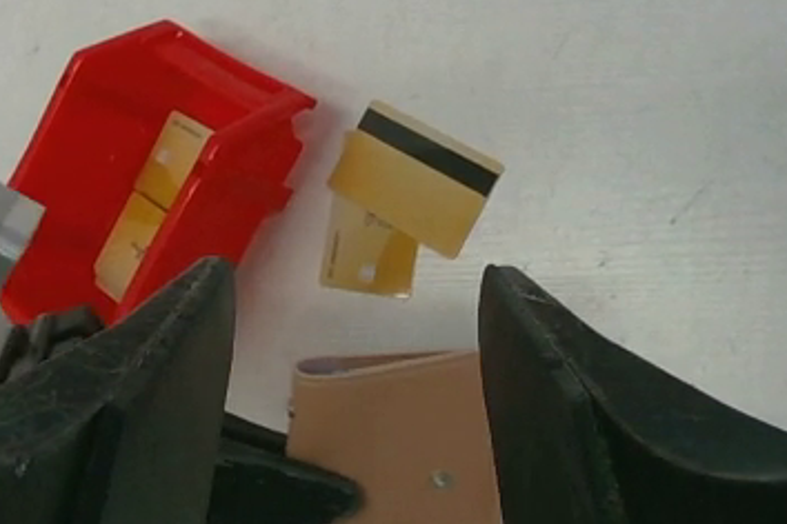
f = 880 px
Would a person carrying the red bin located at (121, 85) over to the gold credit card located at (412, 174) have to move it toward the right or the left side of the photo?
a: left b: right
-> b
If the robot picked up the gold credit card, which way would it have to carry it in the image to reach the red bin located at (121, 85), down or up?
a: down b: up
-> b
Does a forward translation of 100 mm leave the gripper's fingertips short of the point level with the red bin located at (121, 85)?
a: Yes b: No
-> a
